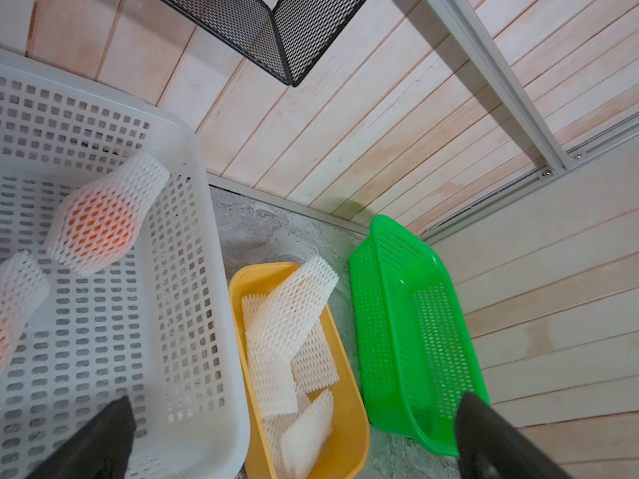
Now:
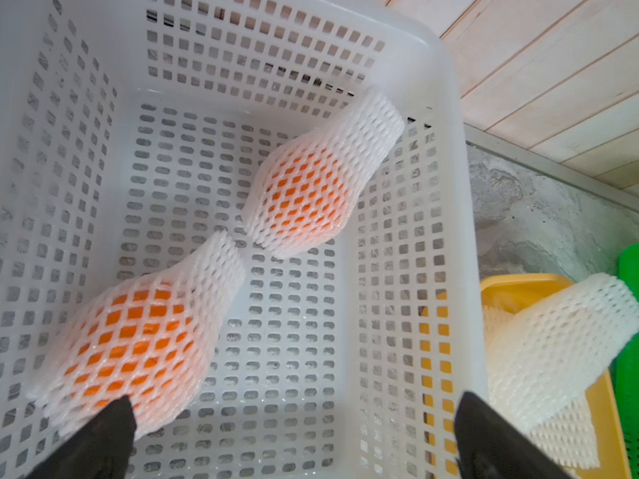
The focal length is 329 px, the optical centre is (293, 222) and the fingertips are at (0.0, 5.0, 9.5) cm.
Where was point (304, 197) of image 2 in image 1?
[95, 220]
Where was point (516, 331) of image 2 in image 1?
[271, 301]
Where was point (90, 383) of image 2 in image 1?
out of view
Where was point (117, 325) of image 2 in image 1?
out of view
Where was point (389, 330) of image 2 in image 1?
[179, 320]
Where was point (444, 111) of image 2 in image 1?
[193, 164]
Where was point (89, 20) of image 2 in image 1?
out of view
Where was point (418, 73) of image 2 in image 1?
[175, 142]
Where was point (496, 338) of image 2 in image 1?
[260, 309]
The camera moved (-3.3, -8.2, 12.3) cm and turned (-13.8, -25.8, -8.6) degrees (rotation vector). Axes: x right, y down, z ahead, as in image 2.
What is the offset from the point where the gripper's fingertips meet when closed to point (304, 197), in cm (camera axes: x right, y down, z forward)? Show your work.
In image 1: (95, 220)
Lens distortion: small
Corrected for the turn = (95, 220) rotated by (13.8, 25.8, 8.6) degrees = (267, 128)
Shift in y = 128 - 197 = -69 px
Pixels from centre = 128 - 222 = -94 px
Depth = (focal length · move down - pixels from centre · move ahead) / shift = (329 · (-8.2) - (-94) · 12.3) / (-69) = (-2697.8 - (-1156.2)) / (-69) = -1541.6 / (-69) = 22.3 cm
Right of the camera = (x - centre x) · depth / focal length = (304 - 293) · 22.3 / 329 = 0.7 cm
Down from the camera = (y - centre y) · depth / focal length = (197 - 222) · 22.3 / 329 = -1.7 cm
From the fingertips = (right, down, depth) - fingertips = (0.7, -1.7, 22.3) - (0.0, 5.0, 9.5) = (0.7, -6.7, 12.8) cm
Between the fingers? no
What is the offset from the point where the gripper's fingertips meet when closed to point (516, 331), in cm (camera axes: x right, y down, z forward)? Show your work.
In image 1: (271, 301)
Lens distortion: small
Corrected for the turn = (271, 301) rotated by (13.8, 25.8, 8.6) degrees = (418, 229)
Shift in y = 229 - 331 = -102 px
Pixels from centre = 229 - 222 = 7 px
Depth = (focal length · move down - pixels from centre · move ahead) / shift = (329 · (-8.2) - 7 · 12.3) / (-102) = (-2697.8 - 86.1) / (-102) = -2783.9 / (-102) = 27.3 cm
Right of the camera ≈ 18.6 cm
Down from the camera ≈ 8.5 cm
From the fingertips = (right, down, depth) - fingertips = (18.6, 8.5, 27.3) - (0.0, 5.0, 9.5) = (18.6, 3.5, 17.8) cm
Between the fingers? no
